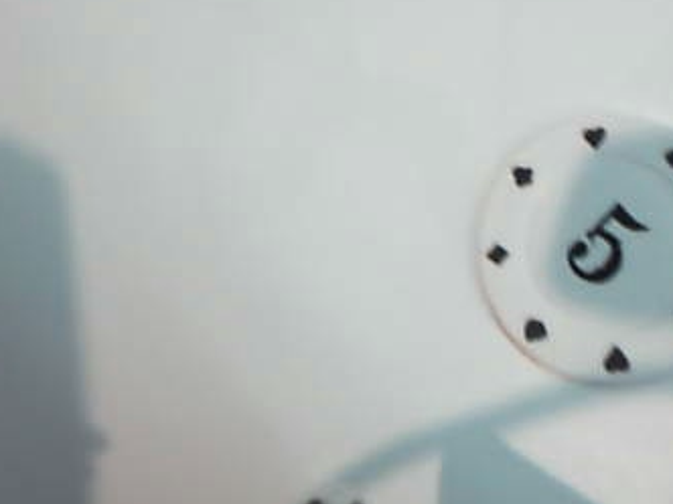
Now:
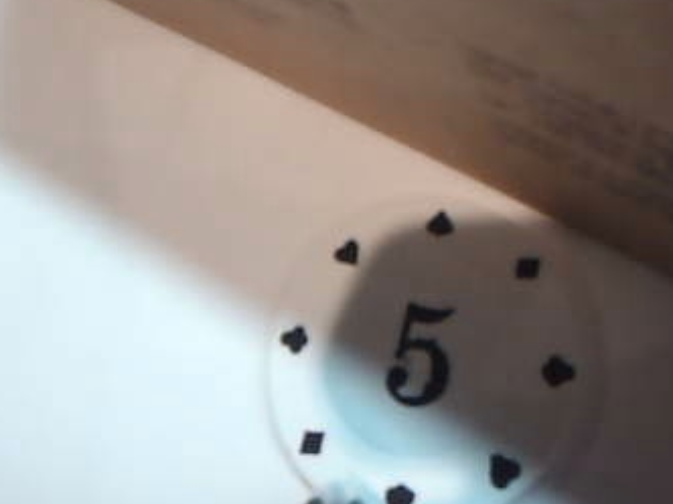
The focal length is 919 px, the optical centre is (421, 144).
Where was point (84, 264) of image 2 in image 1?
out of view
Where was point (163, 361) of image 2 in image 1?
out of view
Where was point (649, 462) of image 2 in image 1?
out of view
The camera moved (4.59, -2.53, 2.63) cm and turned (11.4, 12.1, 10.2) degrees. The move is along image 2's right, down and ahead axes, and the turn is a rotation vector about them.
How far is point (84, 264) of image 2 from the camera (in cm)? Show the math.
Same point in image 1: out of view, so can't triangulate
Estimated depth ≈ 12.5 cm
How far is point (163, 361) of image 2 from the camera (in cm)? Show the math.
Same point in image 1: out of view, so can't triangulate
Estimated depth ≈ 11.7 cm
